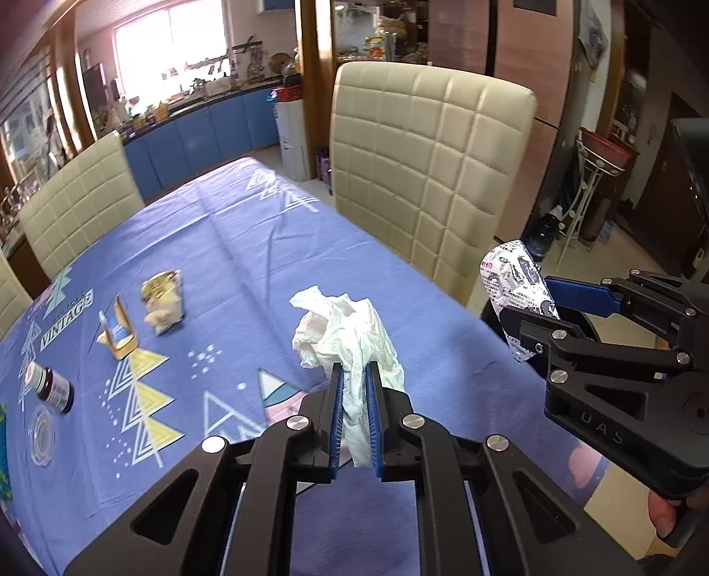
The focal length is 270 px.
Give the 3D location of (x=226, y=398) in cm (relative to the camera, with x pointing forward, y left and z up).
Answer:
(19.7, 10.5, -8.0)

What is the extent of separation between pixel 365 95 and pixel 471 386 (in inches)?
19.36

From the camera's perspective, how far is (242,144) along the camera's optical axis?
97.61 inches

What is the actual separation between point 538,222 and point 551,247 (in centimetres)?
25.1

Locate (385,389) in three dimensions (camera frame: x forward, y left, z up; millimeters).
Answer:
(98, -12, -33)

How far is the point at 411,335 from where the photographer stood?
9.05 inches

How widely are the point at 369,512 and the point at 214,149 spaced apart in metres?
3.185

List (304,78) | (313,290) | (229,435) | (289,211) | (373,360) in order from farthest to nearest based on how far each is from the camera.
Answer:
(304,78) > (289,211) > (229,435) > (313,290) > (373,360)

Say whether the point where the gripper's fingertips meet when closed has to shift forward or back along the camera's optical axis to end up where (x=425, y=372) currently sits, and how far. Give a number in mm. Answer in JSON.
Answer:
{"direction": "forward", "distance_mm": 78}

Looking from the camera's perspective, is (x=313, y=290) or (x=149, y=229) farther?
(x=149, y=229)

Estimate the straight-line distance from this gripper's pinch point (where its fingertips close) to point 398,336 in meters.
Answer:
0.106

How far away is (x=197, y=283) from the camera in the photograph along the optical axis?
27.8 centimetres

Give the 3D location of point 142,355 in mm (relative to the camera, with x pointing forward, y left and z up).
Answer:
(219, 224, -57)

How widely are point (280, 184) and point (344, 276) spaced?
24.5 cm

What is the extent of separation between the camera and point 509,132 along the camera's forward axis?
0.815ft

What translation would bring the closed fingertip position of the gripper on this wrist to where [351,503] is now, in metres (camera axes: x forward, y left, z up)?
(0.017, 0.002, -0.102)

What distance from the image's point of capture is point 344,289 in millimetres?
265

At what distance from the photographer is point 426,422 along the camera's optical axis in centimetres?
7.6

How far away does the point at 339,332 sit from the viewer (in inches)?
4.91

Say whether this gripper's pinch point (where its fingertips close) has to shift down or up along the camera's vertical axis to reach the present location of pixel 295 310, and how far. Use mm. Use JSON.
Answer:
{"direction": "up", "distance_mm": 26}

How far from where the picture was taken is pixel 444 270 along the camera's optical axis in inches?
18.19

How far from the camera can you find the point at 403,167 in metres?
0.428

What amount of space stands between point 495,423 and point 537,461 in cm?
5.3

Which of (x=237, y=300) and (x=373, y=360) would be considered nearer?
(x=373, y=360)

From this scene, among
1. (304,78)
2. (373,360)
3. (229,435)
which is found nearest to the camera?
(373,360)

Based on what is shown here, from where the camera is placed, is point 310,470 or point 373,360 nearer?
point 310,470

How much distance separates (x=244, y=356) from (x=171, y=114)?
127.98 inches
